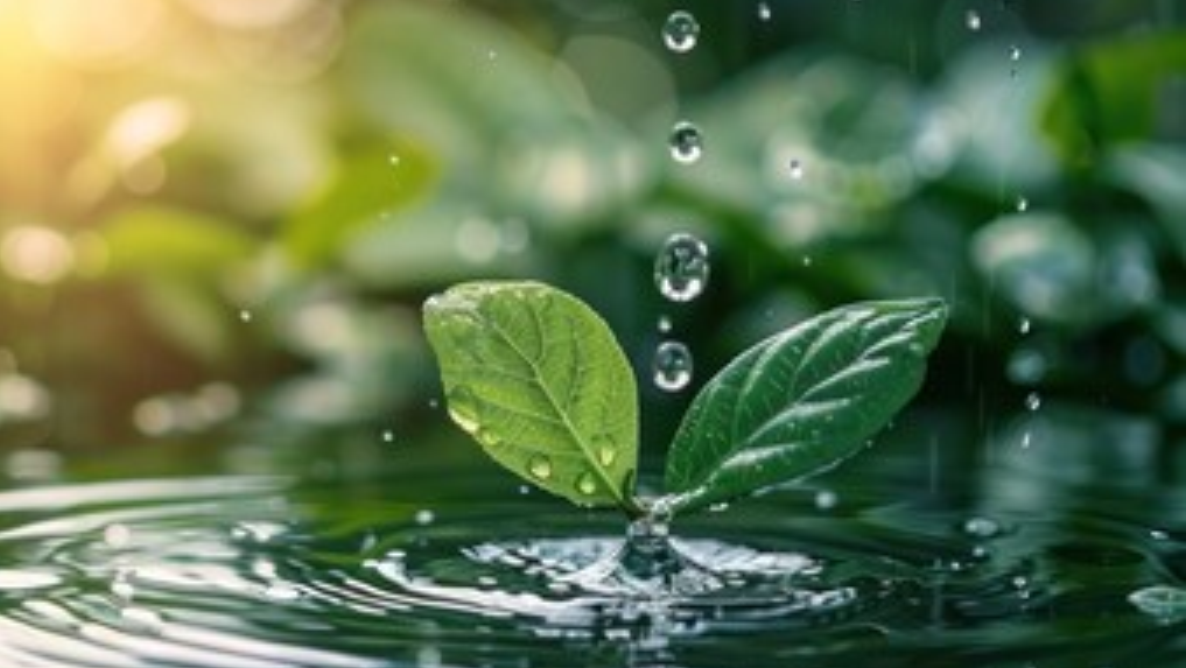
A straight line from the green leaf at (802, 400) to the pair of green leaf at (718, 438) would be 11 millimeters long.
The z-distance from the camera to the green leaf at (802, 400) is 427 millimeters.
The pair of green leaf at (718, 438) appears at a camera distance of 433 millimeters.
Along the camera's viewing axis, point (785, 435) is 426 millimeters out.
